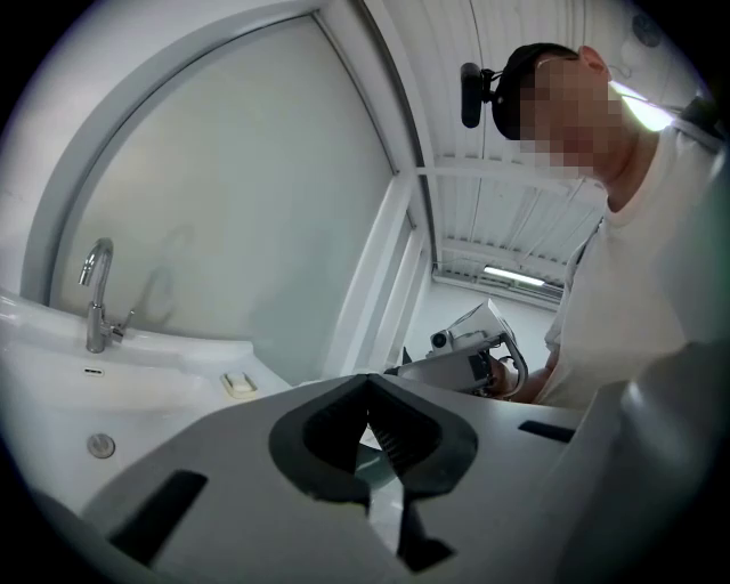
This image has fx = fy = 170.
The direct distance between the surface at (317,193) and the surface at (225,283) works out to 26.2in.
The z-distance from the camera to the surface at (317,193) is 34.4in.
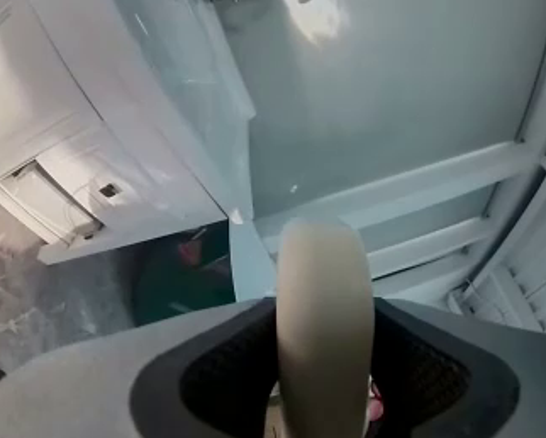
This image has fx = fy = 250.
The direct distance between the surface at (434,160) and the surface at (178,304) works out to 65.8in.
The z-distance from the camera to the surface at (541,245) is 66.1in.
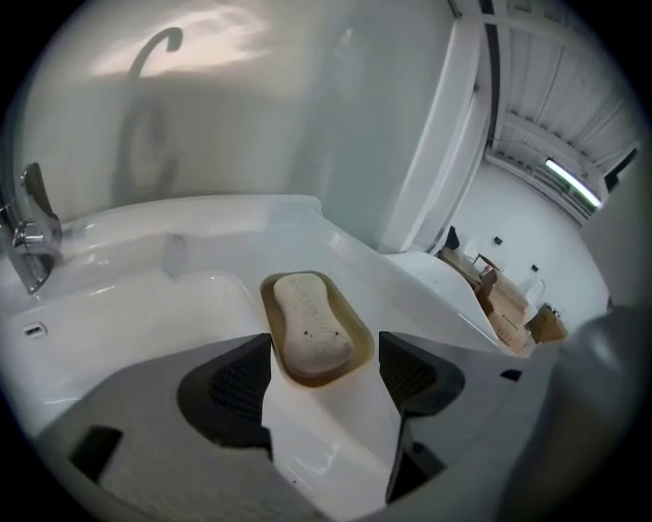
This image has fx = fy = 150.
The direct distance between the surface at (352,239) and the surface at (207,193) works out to 13.1in.
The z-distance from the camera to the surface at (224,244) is 7.9in.
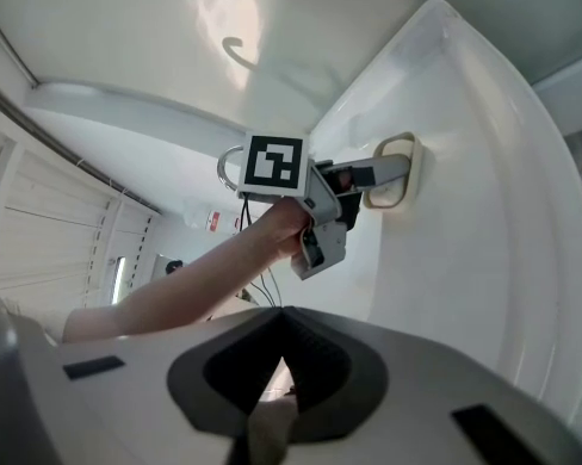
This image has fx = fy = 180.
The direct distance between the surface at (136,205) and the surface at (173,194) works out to 76.4in.
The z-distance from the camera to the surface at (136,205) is 107.3in.
